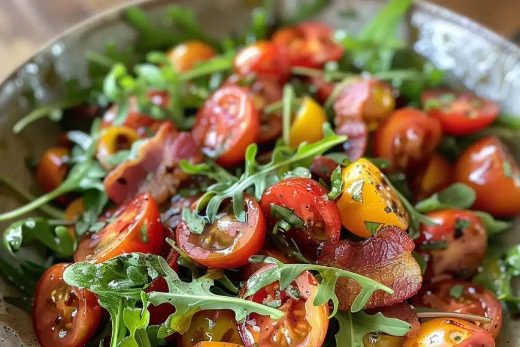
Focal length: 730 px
the crispy bacon at (x=375, y=265) grasp width - 26 mm
max dimension of the halved cherry tomato at (x=126, y=232) - 35 mm
line length the yellow tomato at (x=369, y=200) to the halved cherry tomato at (x=126, y=232) - 87 mm
grip width for the yellow tomato at (x=369, y=200) - 24 mm
the halved cherry tomato at (x=126, y=232) distance to camera - 259 mm
